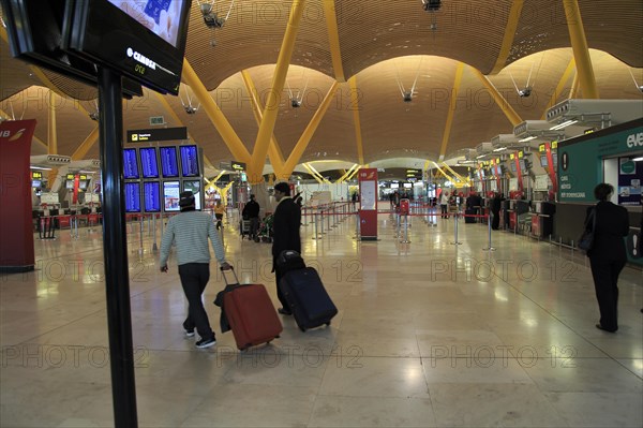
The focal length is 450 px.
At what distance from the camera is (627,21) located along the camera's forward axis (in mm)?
19172

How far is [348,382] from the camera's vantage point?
3893mm

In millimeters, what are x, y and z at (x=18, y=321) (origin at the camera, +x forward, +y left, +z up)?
(6141, 4137, -1464)

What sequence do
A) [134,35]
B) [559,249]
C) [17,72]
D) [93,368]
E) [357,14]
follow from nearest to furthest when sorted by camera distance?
1. [134,35]
2. [93,368]
3. [559,249]
4. [357,14]
5. [17,72]

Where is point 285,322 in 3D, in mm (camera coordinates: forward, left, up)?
(5895, 471, -1420)

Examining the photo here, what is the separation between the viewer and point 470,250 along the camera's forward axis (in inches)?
502

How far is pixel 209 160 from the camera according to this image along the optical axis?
65.9 metres

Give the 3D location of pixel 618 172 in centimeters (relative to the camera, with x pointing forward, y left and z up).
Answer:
(1072, -709, 100)

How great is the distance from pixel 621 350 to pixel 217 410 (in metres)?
4.01

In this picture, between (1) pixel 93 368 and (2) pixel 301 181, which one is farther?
(2) pixel 301 181

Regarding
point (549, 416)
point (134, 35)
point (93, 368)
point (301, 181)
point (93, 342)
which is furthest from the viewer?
point (301, 181)

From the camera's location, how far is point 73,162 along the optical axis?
28.5 metres

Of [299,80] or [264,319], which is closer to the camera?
[264,319]

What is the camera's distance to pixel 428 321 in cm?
575

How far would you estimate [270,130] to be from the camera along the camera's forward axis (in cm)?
2012

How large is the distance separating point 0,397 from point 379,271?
691 cm

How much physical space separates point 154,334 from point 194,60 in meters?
20.0

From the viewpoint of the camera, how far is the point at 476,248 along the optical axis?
1322cm

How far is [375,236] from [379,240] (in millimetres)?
222

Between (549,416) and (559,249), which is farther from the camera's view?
(559,249)

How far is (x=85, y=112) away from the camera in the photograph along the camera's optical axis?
1750 inches

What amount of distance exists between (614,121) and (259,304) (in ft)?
38.6

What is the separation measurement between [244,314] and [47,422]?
1.88 m
